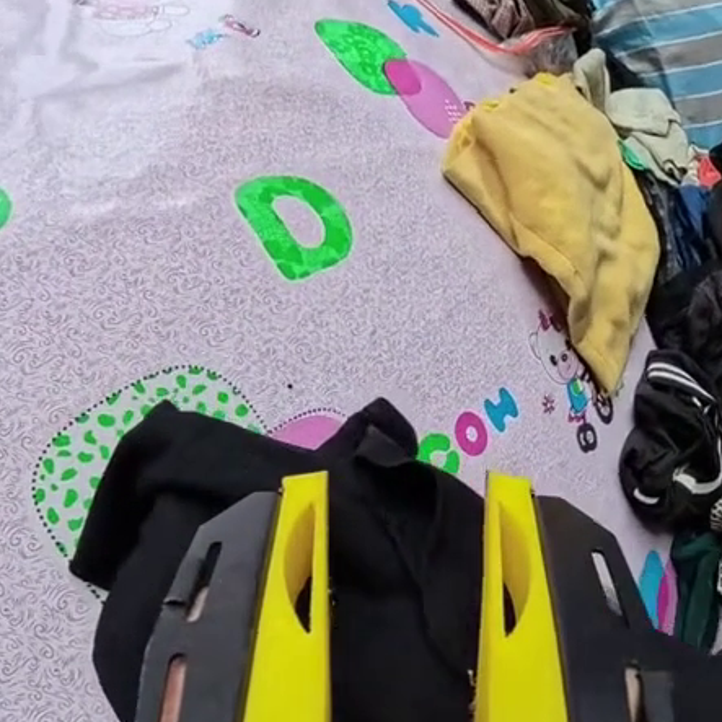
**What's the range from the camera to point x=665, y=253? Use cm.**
Roughly 74.4 cm from the viewpoint.

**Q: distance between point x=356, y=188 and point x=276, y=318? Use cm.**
Roughly 16.7 cm.

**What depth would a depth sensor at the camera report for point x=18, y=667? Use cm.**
Maybe 16.1 cm.

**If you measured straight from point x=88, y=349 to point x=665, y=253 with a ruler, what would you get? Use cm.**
Approximately 88.9 cm.

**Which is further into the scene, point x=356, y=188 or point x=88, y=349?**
Probably point x=356, y=188.

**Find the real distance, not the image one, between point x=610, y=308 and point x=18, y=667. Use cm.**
It comes to 66.8 cm.

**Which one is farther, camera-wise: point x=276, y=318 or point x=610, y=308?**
It would be point x=610, y=308.

